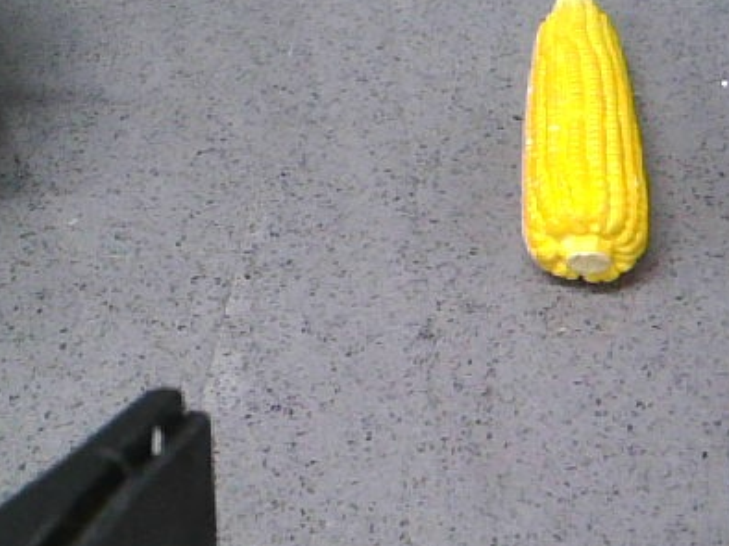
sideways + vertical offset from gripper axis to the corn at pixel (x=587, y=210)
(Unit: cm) Right 4.8 centimeters and down 5.7 centimeters.
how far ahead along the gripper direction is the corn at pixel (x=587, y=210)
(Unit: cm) Approximately 23.0 centimeters.
